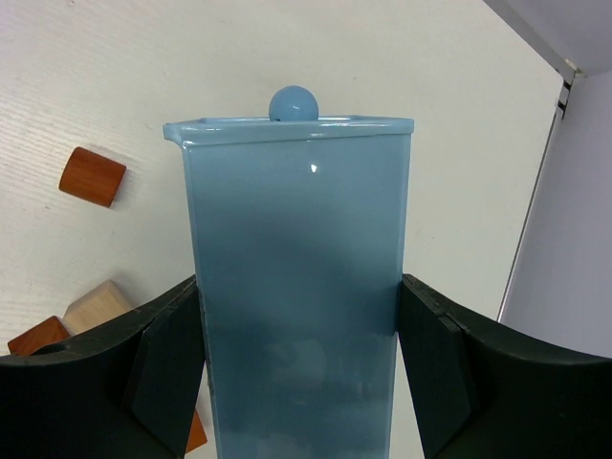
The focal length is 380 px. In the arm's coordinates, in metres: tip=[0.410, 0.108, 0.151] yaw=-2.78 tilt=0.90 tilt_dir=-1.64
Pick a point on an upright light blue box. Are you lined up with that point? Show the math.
Upright light blue box: at (301, 277)
Where the gripper would land if lowered vertically: (302, 280)
Offset right in the image: about -0.011 m
Offset up in the image: about 0.006 m
Image right, in the arm's axes = (cos(yaw), sin(yaw)) = (cos(-2.78), sin(-2.78)) = (-0.935, -0.354)
Image up, in the arm's axes = (-sin(yaw), cos(yaw)) = (0.354, -0.935)
Move = offset right * image right + offset up * image up = -0.011 * (-0.935, -0.354) + 0.006 * (0.354, -0.935) = (0.012, -0.002) m
Goal = tip + move = (0.410, 0.108) + (0.012, -0.002) = (0.422, 0.106) m
Length of the move = sqrt(0.012^2 + (-0.002)^2) = 0.012 m
Lined up (within 0.02 m)? 0.012 < 0.02, so yes
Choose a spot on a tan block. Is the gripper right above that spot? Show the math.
Tan block: at (97, 306)
Where the gripper would land if lowered vertically: (302, 280)
Offset right in the image: about -0.077 m
Offset up in the image: about -0.030 m
Image right, in the arm's axes = (cos(yaw), sin(yaw)) = (cos(-2.78), sin(-2.78)) = (-0.935, -0.354)
Image up, in the arm's axes = (-sin(yaw), cos(yaw)) = (0.354, -0.935)
Move = offset right * image right + offset up * image up = -0.077 * (-0.935, -0.354) + (-0.030) * (0.354, -0.935) = (0.061, 0.055) m
Goal = tip + move = (0.410, 0.108) + (0.061, 0.055) = (0.471, 0.163) m
Length of the move = sqrt(0.061^2 + 0.055^2) = 0.082 m
Lined up (within 0.02 m)? 0.082 >= 0.02, so no
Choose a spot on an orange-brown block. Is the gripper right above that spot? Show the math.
Orange-brown block: at (92, 176)
Where the gripper would land if lowered vertically: (302, 280)
Offset right in the image: about -0.077 m
Offset up in the image: about 0.049 m
Image right, in the arm's axes = (cos(yaw), sin(yaw)) = (cos(-2.78), sin(-2.78)) = (-0.935, -0.354)
Image up, in the arm's axes = (-sin(yaw), cos(yaw)) = (0.354, -0.935)
Move = offset right * image right + offset up * image up = -0.077 * (-0.935, -0.354) + 0.049 * (0.354, -0.935) = (0.089, -0.019) m
Goal = tip + move = (0.410, 0.108) + (0.089, -0.019) = (0.499, 0.089) m
Length of the move = sqrt(0.089^2 + (-0.019)^2) = 0.091 m
Lined up (within 0.02 m)? 0.091 >= 0.02, so no
